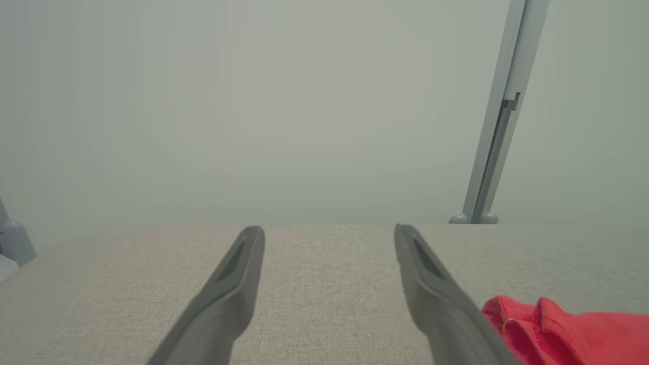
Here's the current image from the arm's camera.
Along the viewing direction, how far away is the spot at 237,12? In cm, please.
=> 56.5
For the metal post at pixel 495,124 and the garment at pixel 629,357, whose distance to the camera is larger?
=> metal post
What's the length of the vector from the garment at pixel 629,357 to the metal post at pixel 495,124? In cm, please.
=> 55.8
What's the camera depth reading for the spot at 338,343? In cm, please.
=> 22.8
